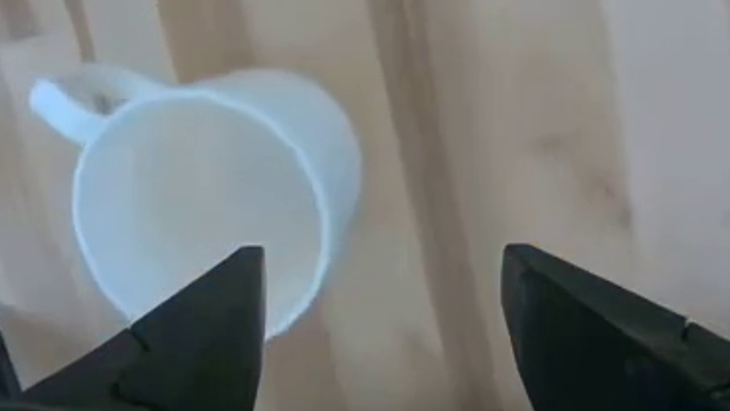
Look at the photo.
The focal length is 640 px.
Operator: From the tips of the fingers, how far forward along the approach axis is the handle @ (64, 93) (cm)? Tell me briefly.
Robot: Estimated 11.7 cm.
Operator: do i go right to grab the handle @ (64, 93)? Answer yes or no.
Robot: No
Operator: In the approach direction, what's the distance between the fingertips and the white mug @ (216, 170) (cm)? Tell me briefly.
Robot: 17.9 cm from the fingertips.
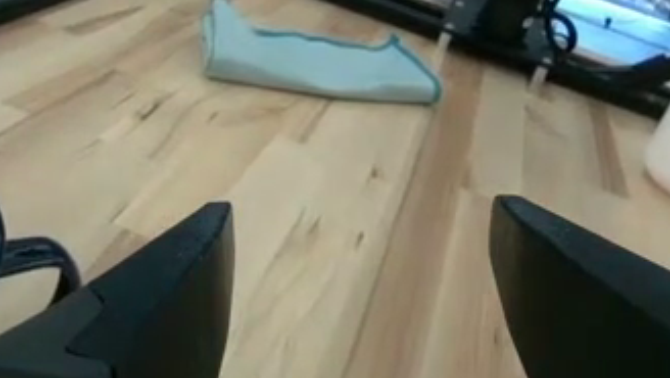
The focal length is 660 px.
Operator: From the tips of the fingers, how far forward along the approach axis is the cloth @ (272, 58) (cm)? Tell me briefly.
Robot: Estimated 42.4 cm.
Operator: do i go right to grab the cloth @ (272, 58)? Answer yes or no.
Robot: No
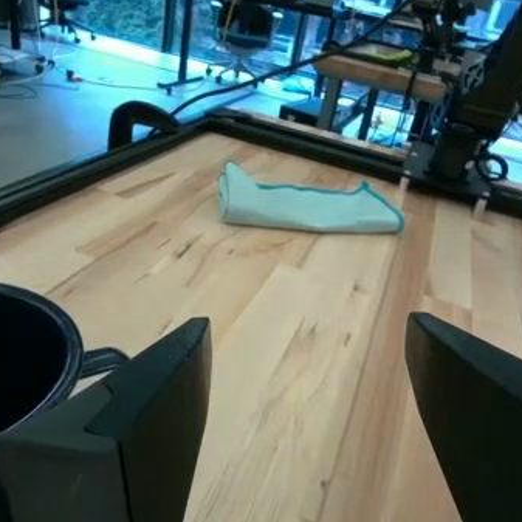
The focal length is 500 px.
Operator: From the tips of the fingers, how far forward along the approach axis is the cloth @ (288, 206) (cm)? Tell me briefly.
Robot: Estimated 43.4 cm.
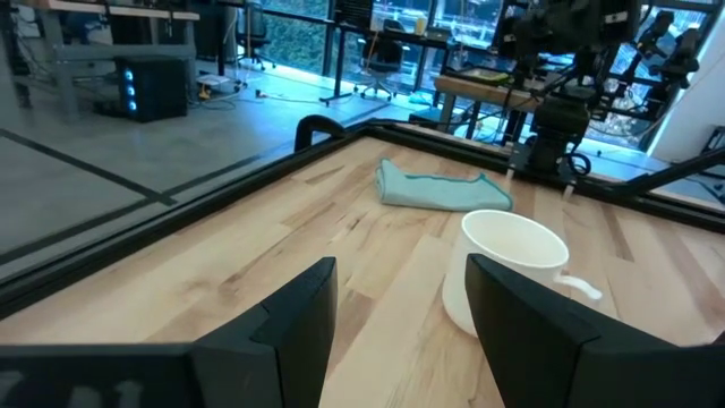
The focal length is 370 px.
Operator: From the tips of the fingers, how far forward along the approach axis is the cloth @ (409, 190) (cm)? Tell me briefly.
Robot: Estimated 41.4 cm.
